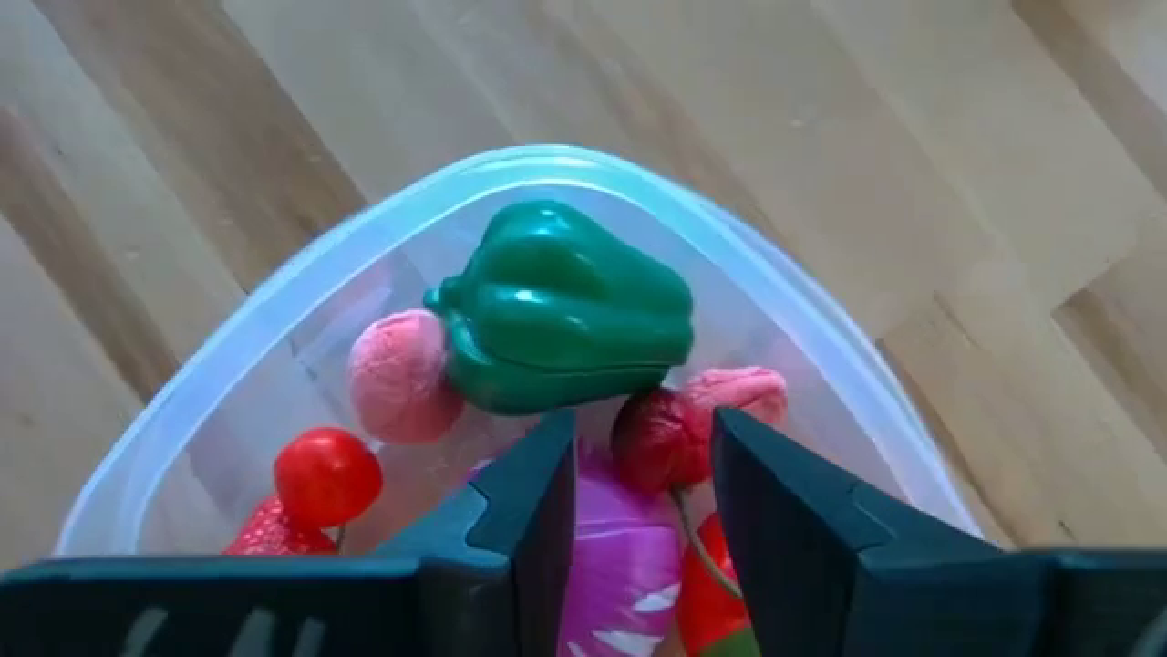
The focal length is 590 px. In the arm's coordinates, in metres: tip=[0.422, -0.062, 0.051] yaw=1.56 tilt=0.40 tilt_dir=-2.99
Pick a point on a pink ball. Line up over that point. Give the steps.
Pink ball: at (407, 402)
Where the gripper would land: (644, 422)
Gap right in the picture: about -0.054 m
Gap up in the picture: about 0.003 m
Picture right, in the arm's axes = (cos(yaw), sin(yaw)) = (cos(1.56), sin(1.56)) = (0.011, 1.000)
Picture up, in the arm's axes = (-sin(yaw), cos(yaw)) = (-1.000, 0.011)
Move = gap right * picture right + gap up * picture up = -0.054 * (0.011, 1.000) + 0.003 * (-1.000, 0.011) = (-0.004, -0.054) m
New position = tip + move = (0.422, -0.062) + (-0.004, -0.054) = (0.418, -0.116) m
Length of the move = sqrt((-0.004)^2 + (-0.054)^2) = 0.054 m
Lined up already (within 0.02 m)? 0.054 >= 0.02, so no
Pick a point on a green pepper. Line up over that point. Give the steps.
Green pepper: at (566, 311)
Where the gripper would land: (644, 422)
Gap right in the picture: about -0.015 m
Gap up in the picture: about 0.023 m
Picture right, in the arm's axes = (cos(yaw), sin(yaw)) = (cos(1.56), sin(1.56)) = (0.011, 1.000)
Picture up, in the arm's axes = (-sin(yaw), cos(yaw)) = (-1.000, 0.011)
Move = gap right * picture right + gap up * picture up = -0.015 * (0.011, 1.000) + 0.023 * (-1.000, 0.011) = (-0.023, -0.015) m
New position = tip + move = (0.422, -0.062) + (-0.023, -0.015) = (0.399, -0.077) m
Length of the move = sqrt((-0.023)^2 + (-0.015)^2) = 0.027 m
Lined up already (within 0.02 m)? 0.027 >= 0.02, so no
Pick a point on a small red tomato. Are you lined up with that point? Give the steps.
Small red tomato: at (325, 464)
Where the gripper would land: (644, 422)
Gap right in the picture: about -0.075 m
Gap up in the picture: about -0.012 m
Picture right, in the arm's axes = (cos(yaw), sin(yaw)) = (cos(1.56), sin(1.56)) = (0.011, 1.000)
Picture up, in the arm's axes = (-sin(yaw), cos(yaw)) = (-1.000, 0.011)
Move = gap right * picture right + gap up * picture up = -0.075 * (0.011, 1.000) + (-0.012) * (-1.000, 0.011) = (0.011, -0.075) m
New position = tip + move = (0.422, -0.062) + (0.011, -0.075) = (0.433, -0.137) m
Length of the move = sqrt(0.011^2 + (-0.075)^2) = 0.076 m
Lined up (within 0.02 m)? 0.076 >= 0.02, so no
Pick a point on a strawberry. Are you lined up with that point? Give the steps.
Strawberry: at (274, 537)
Where the gripper would land: (644, 422)
Gap right in the picture: about -0.088 m
Gap up in the picture: about -0.030 m
Picture right, in the arm's axes = (cos(yaw), sin(yaw)) = (cos(1.56), sin(1.56)) = (0.011, 1.000)
Picture up, in the arm's axes = (-sin(yaw), cos(yaw)) = (-1.000, 0.011)
Move = gap right * picture right + gap up * picture up = -0.088 * (0.011, 1.000) + (-0.030) * (-1.000, 0.011) = (0.029, -0.088) m
New position = tip + move = (0.422, -0.062) + (0.029, -0.088) = (0.451, -0.150) m
Length of the move = sqrt(0.029^2 + (-0.088)^2) = 0.093 m
Lined up (within 0.02 m)? 0.093 >= 0.02, so no
